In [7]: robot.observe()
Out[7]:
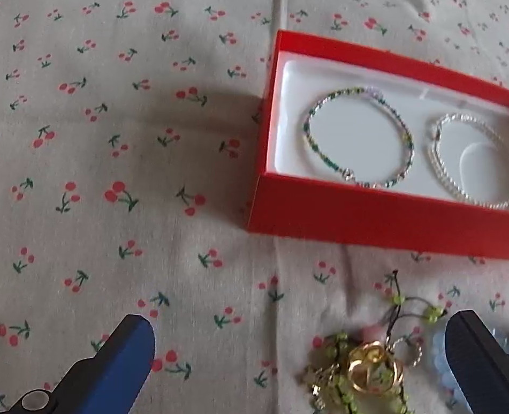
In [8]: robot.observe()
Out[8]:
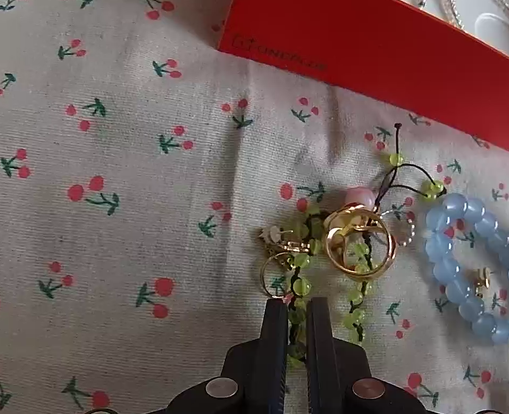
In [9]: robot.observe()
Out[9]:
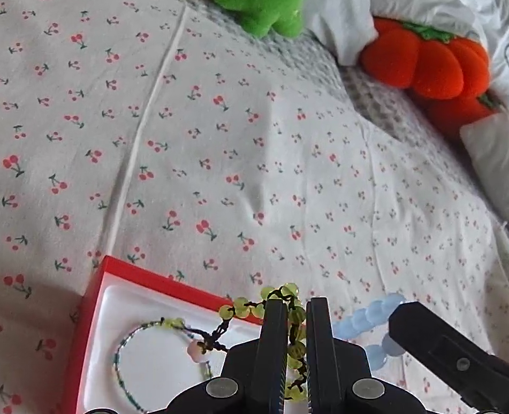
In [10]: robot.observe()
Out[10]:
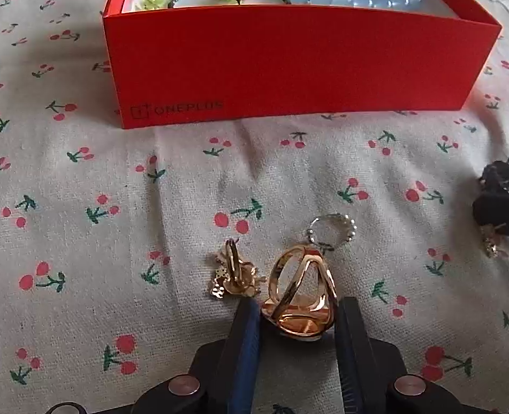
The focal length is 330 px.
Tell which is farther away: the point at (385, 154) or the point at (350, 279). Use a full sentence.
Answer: Between the point at (385, 154) and the point at (350, 279), the greater distance from the camera belongs to the point at (385, 154).
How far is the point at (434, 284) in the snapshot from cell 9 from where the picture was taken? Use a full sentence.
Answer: The camera sees the point at (434, 284) in the snapshot from cell 9 at a depth of 47.6 centimetres.
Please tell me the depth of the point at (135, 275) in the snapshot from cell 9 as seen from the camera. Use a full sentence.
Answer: From the lens, the point at (135, 275) in the snapshot from cell 9 is about 21.1 centimetres away.
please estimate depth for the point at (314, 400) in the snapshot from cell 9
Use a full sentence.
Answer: The camera is separated from the point at (314, 400) in the snapshot from cell 9 by 7.8 centimetres.
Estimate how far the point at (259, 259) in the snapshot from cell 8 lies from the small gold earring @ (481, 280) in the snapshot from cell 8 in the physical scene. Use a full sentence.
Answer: From the small gold earring @ (481, 280) in the snapshot from cell 8 to the point at (259, 259) in the snapshot from cell 8 it is 10.5 centimetres.
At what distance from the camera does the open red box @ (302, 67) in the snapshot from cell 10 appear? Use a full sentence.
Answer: The range from the camera to the open red box @ (302, 67) in the snapshot from cell 10 is 15.7 centimetres.
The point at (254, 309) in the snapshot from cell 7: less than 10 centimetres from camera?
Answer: no
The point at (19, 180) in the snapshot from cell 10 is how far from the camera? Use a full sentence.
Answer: The camera is separated from the point at (19, 180) in the snapshot from cell 10 by 14.2 centimetres.
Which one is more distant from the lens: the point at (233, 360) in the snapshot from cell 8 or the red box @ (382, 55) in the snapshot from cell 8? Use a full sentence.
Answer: Of the two, the point at (233, 360) in the snapshot from cell 8 and the red box @ (382, 55) in the snapshot from cell 8, the farther is the red box @ (382, 55) in the snapshot from cell 8.
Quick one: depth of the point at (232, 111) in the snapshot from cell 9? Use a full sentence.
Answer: The z-distance from the camera to the point at (232, 111) in the snapshot from cell 9 is 39.6 centimetres.
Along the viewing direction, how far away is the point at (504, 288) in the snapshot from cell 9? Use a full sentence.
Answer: The range from the camera to the point at (504, 288) in the snapshot from cell 9 is 52.6 centimetres.
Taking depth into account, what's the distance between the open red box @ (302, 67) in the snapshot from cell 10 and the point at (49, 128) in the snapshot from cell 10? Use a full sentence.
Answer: The segment joining the open red box @ (302, 67) in the snapshot from cell 10 and the point at (49, 128) in the snapshot from cell 10 has a length of 11.5 centimetres.
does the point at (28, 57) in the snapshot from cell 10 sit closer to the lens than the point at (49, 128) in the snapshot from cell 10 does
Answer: no
